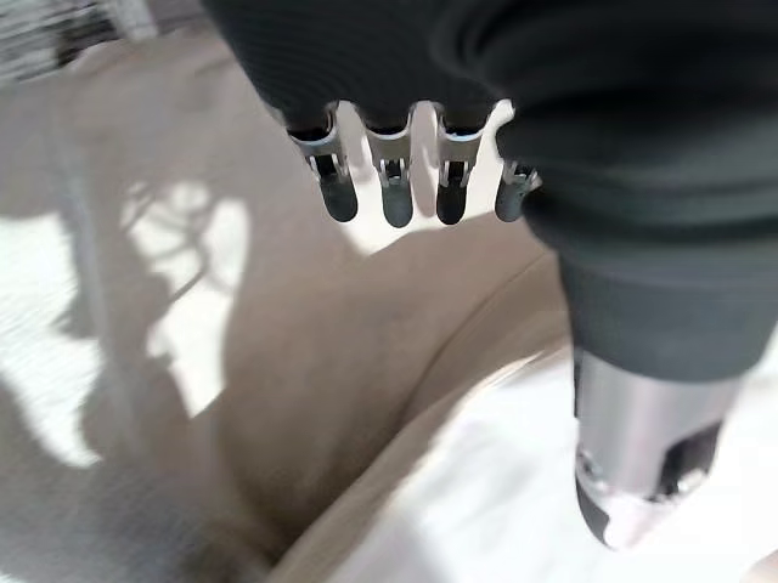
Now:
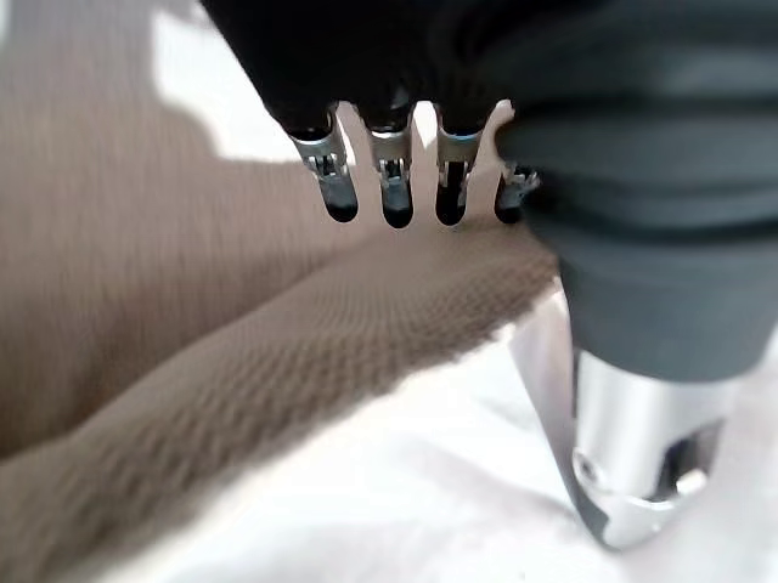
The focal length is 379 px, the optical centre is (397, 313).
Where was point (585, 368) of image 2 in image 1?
on the gripper
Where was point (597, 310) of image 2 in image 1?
on the gripper
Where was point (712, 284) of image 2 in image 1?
on the gripper
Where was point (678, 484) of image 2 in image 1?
on the gripper
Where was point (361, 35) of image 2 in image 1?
on the gripper
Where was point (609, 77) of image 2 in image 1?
on the gripper
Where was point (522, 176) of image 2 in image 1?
on the gripper
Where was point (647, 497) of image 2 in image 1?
on the gripper
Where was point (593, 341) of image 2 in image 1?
on the gripper
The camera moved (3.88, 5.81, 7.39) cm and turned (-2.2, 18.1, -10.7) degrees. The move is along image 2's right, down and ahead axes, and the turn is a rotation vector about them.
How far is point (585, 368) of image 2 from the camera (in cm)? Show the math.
Match in image 1: it moves with the camera, so can't triangulate
Depth ≈ 8.8 cm
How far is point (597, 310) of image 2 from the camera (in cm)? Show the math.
Match in image 1: it moves with the camera, so can't triangulate
Depth ≈ 7.5 cm
